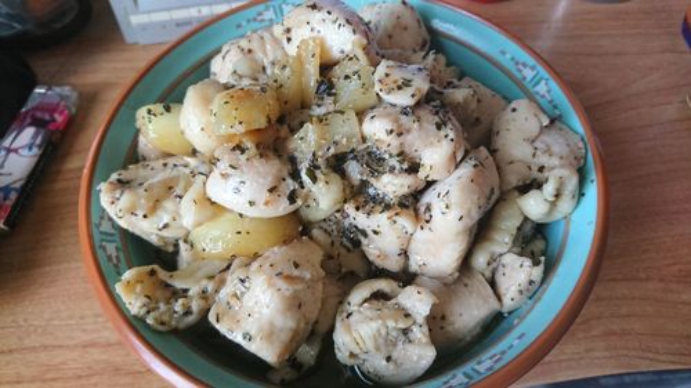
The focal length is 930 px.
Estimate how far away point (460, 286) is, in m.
0.377
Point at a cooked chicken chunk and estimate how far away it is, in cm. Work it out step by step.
Location: (452, 216)
Edges: (420, 274), (487, 152)
Apparent size = sqrt((487 - 420)^2 + (274 - 152)^2) = 139 px
True size ≈ 5.4 cm
Depth = focal length * true size / apparent size = 930 * 5.4 / 139 = 36.1 cm
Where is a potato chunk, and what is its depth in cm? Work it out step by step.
Location: (242, 235)
Edges: (190, 240), (299, 227)
Apparent size = sqrt((299 - 190)^2 + (240 - 227)^2) = 110 px
True size ≈ 4.4 cm
Depth = focal length * true size / apparent size = 930 * 4.4 / 110 = 37.2 cm
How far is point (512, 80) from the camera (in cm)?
42.3
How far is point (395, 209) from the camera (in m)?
0.367
